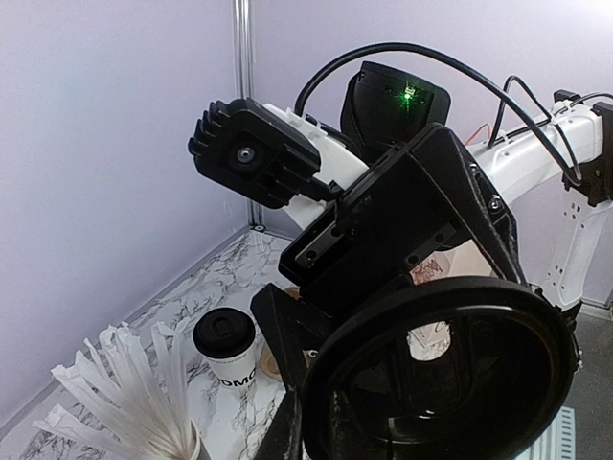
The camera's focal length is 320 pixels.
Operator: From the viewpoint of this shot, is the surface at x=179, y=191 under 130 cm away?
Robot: yes
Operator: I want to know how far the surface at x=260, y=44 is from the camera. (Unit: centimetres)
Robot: 70 cm
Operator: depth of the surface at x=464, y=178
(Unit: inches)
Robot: 4 in
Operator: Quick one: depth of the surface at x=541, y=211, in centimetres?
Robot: 58 cm
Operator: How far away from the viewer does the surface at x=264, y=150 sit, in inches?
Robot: 5 in
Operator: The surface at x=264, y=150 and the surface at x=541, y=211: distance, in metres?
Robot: 0.68 m
